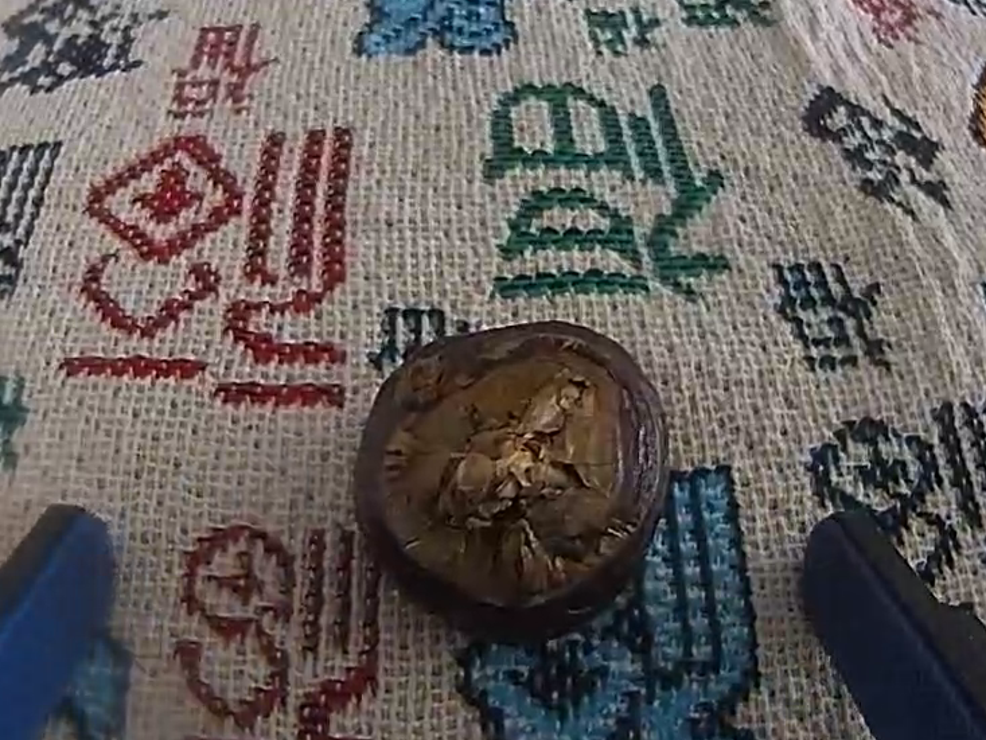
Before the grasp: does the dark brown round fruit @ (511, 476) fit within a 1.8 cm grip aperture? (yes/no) no
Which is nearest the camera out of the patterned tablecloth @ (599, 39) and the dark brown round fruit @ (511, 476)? That's the dark brown round fruit.
